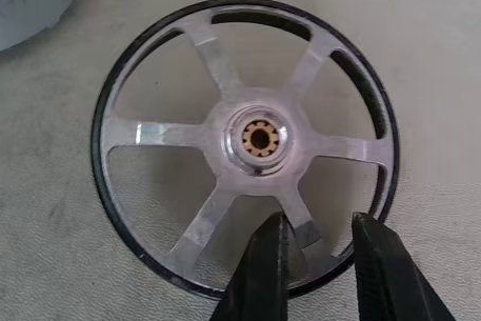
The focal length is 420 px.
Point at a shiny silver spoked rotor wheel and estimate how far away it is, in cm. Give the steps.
Pixel: (259, 142)
Opposite edges: (92, 147), (398, 147)
Apparent size = 398 - 92 = 306 px
Actual size ≈ 7.6 cm
Distance from the camera = focal length × actual size / apparent size = 420 × 7.6 / 306 = 10.4 cm
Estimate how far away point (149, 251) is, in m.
0.108
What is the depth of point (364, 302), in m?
0.082
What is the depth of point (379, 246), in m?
0.082
